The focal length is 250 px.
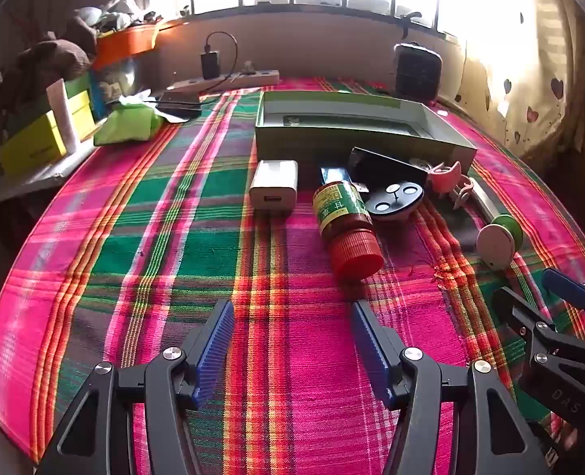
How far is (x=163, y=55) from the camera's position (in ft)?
1.660

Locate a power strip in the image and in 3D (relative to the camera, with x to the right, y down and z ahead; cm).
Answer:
(228, 80), at (-13.8, -34.1, 45.0)

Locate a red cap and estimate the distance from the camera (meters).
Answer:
(356,255), 0.120 meters

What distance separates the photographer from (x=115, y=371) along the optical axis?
5.8 cm

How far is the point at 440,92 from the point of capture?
20.74 inches

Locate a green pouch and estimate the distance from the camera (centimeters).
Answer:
[129,122], 25.2 centimeters

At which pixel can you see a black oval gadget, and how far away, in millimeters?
(393,201), 163 millimeters

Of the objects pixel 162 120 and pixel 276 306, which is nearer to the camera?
pixel 276 306

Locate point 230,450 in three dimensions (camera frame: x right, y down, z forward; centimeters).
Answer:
(-2.6, 9.1, 7.5)

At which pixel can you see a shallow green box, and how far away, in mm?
[357,136], 205 mm

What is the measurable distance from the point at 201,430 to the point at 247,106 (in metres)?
0.396

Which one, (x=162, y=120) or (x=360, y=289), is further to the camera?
(x=162, y=120)

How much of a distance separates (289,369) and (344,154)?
0.611 feet

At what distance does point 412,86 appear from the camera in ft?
1.338

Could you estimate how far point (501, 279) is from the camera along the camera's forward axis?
0.135m

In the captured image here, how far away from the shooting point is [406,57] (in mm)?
369

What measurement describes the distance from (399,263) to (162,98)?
1.418 feet

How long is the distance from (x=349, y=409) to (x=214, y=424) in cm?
6.1

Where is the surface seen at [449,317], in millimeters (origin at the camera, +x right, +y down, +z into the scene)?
(92, 46, 119)

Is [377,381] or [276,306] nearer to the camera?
[377,381]

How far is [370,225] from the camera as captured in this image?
0.433 feet

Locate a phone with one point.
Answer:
(180, 102)

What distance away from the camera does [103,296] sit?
124mm
